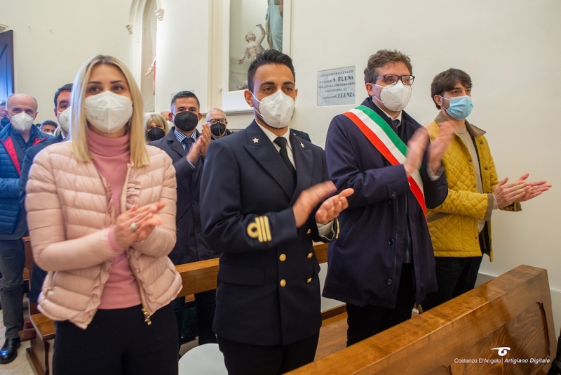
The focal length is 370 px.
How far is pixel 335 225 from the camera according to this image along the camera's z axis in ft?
4.70

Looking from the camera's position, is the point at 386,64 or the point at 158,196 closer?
the point at 158,196

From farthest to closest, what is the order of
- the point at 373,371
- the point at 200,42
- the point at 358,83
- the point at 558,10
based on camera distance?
the point at 200,42 → the point at 358,83 → the point at 558,10 → the point at 373,371

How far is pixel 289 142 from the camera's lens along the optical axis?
1447mm

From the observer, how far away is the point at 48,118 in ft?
26.8

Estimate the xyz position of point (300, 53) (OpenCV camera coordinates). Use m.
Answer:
(0.23, -1.54, 4.30)

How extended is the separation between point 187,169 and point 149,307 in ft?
3.97

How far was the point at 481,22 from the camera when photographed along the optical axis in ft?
9.35

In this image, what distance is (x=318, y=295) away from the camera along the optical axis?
1413 mm

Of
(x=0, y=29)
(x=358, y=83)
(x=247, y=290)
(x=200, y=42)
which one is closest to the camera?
(x=247, y=290)

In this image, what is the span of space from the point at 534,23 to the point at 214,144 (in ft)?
8.40

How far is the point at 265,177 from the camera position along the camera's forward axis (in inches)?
51.4

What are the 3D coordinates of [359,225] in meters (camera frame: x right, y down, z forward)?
(0.35, 0.17, 1.67)

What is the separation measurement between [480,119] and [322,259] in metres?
1.62

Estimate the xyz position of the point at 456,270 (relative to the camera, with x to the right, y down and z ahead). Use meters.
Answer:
(0.95, 0.45, 2.02)

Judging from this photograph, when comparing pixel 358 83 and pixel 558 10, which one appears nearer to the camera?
pixel 558 10

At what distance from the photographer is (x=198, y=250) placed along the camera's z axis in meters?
2.38

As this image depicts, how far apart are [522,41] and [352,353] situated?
103 inches

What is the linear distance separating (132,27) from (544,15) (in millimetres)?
7651

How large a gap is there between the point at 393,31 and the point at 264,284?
299cm

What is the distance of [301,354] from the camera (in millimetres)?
1359

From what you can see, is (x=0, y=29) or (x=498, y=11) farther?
(x=0, y=29)

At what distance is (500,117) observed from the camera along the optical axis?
276 cm
